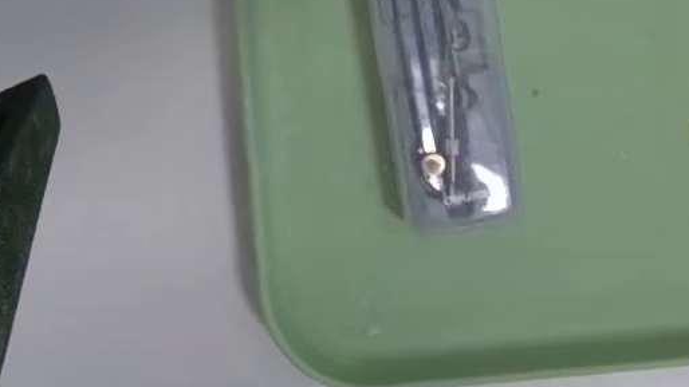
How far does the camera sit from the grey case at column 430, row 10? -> The grey case at column 430, row 10 sits about 24.6 centimeters away.
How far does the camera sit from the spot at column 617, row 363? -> The spot at column 617, row 363 sits about 28.2 centimeters away.
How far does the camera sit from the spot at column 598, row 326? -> The spot at column 598, row 326 sits about 28.0 centimeters away.
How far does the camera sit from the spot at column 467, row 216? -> The spot at column 467, row 216 sits about 25.7 centimeters away.
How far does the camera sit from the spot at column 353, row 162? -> The spot at column 353, row 162 sits about 26.4 centimeters away.
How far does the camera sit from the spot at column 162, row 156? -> The spot at column 162, row 156 sits about 26.1 centimeters away.
